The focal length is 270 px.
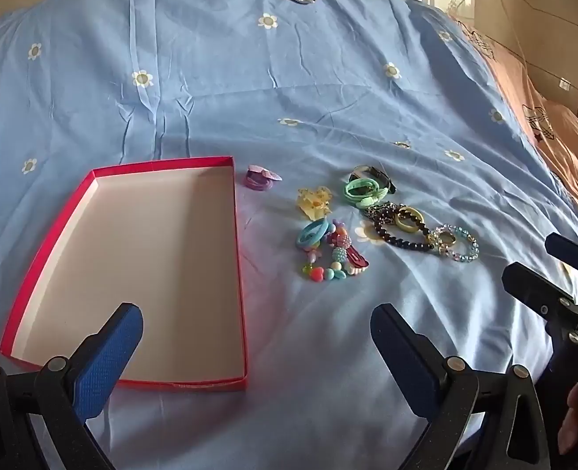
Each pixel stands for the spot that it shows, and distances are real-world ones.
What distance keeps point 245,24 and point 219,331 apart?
2.091 feet

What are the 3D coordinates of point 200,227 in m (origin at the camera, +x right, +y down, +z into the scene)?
(-0.094, -0.007, 0.280)

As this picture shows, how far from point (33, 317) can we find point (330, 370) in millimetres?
267

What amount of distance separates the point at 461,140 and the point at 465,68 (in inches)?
10.24

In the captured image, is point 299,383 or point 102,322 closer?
point 299,383

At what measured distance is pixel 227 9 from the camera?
460 millimetres

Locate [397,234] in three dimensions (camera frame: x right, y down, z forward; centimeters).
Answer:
(12.3, 0.0, 29.0)

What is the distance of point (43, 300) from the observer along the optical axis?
0.599 feet

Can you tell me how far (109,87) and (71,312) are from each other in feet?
1.60

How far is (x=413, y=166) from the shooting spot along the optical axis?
1.284ft

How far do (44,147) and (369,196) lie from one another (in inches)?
26.06

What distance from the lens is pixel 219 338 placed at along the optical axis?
0.627ft

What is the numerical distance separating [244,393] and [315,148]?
0.35m

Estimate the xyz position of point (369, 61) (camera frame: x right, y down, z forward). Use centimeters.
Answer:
(21.5, -42.7, 56.0)

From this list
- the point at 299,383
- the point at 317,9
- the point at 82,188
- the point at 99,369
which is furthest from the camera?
the point at 317,9

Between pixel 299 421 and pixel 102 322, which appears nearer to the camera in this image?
pixel 299 421

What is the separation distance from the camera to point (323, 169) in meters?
0.38

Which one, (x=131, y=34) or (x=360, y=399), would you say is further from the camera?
(x=131, y=34)

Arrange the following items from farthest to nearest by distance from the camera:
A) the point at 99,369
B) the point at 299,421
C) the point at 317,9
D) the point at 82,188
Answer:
the point at 317,9 > the point at 82,188 > the point at 299,421 > the point at 99,369

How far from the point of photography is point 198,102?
500 mm

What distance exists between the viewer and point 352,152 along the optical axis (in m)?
0.41

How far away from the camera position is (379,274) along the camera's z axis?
0.773 ft

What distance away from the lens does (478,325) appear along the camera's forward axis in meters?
0.18
